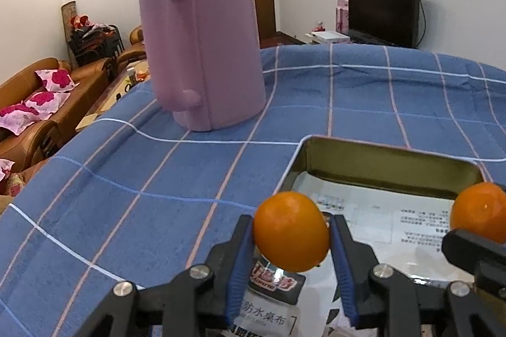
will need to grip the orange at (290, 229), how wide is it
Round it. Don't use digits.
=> Three centimetres.
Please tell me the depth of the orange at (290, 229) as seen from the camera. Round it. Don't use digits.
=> Eleven centimetres.
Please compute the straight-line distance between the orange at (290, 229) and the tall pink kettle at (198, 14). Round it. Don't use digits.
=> Twenty-four centimetres.
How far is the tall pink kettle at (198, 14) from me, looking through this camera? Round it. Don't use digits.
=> Twenty-three centimetres.
